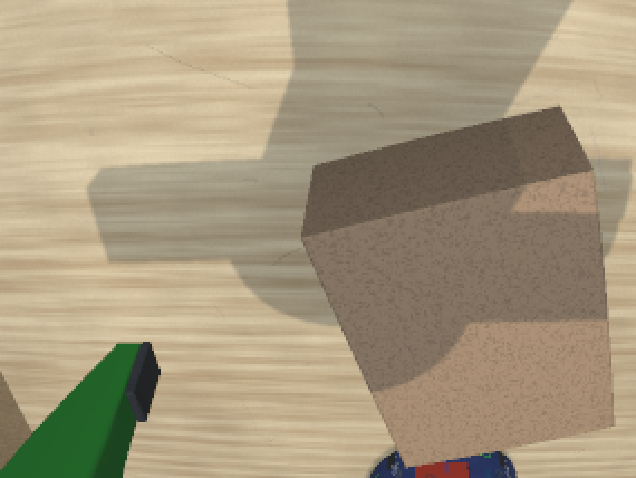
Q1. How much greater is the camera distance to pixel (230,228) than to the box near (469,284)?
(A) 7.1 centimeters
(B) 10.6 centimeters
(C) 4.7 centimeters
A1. C

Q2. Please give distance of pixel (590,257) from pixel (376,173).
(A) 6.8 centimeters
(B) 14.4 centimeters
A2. A

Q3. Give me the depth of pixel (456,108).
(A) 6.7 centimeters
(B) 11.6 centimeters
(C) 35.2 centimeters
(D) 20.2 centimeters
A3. D

